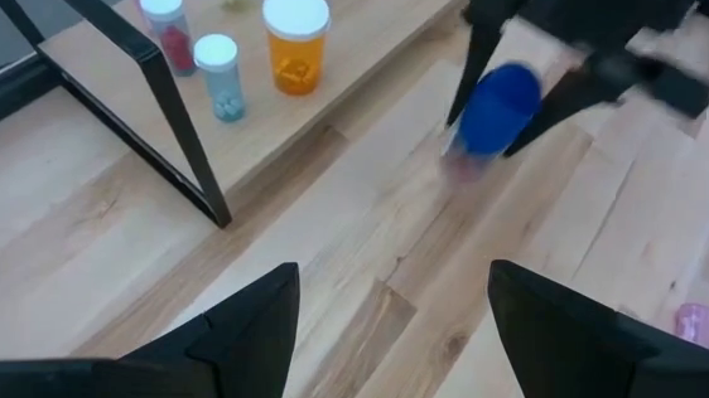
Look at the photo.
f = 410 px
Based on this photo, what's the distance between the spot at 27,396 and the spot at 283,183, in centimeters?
approximately 31.4 centimeters

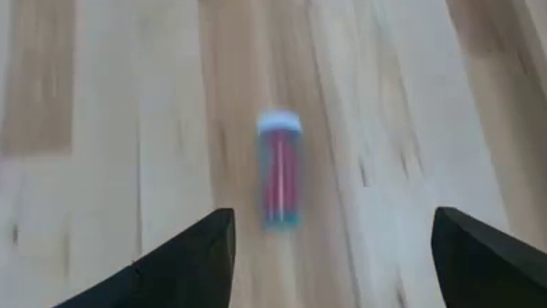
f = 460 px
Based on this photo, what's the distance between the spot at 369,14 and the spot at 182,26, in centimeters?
approximately 13.2 centimeters

